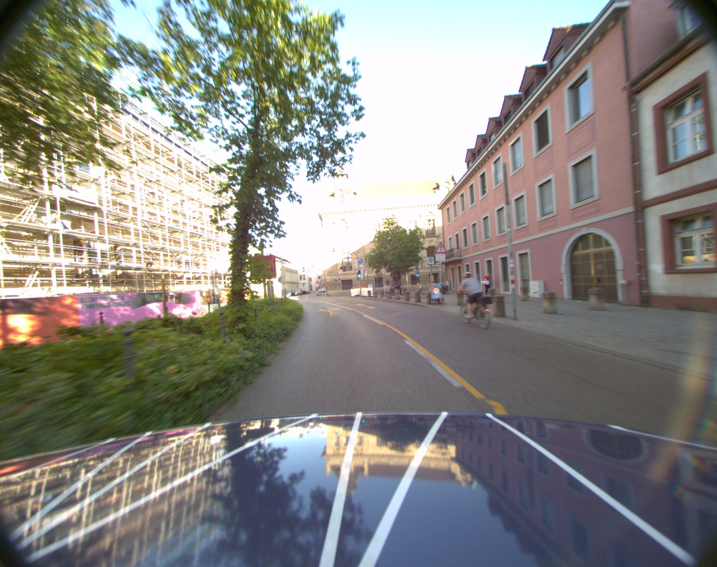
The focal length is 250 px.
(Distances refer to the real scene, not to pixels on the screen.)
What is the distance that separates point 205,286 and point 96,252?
11.5 m

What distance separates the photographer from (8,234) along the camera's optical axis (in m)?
14.7

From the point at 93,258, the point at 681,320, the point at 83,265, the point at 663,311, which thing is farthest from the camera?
the point at 93,258

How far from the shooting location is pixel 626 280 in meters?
9.68

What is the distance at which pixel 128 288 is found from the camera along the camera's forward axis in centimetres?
2134

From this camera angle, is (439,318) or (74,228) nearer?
(439,318)

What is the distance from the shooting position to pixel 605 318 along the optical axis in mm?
8379

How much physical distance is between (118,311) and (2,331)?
439 cm

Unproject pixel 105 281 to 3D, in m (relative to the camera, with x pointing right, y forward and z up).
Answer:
(-18.20, 17.99, 0.37)

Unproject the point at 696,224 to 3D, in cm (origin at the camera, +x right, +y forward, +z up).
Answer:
(1038, 776, 190)

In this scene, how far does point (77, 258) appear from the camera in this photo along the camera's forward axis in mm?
16389

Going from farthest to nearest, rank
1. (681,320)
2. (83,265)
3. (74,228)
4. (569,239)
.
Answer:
1. (74,228)
2. (83,265)
3. (569,239)
4. (681,320)

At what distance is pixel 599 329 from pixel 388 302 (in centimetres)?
1443

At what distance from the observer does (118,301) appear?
538 inches

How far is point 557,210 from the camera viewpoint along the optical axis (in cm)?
1292

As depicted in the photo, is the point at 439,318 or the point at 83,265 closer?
the point at 439,318

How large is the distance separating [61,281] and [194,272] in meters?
9.73

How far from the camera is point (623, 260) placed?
9734 millimetres

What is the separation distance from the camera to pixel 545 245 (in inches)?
553

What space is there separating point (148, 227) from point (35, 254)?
7704mm

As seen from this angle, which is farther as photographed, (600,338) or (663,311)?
(663,311)

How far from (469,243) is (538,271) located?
34.1ft

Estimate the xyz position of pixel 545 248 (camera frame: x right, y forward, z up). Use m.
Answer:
(10.37, 14.06, 2.09)
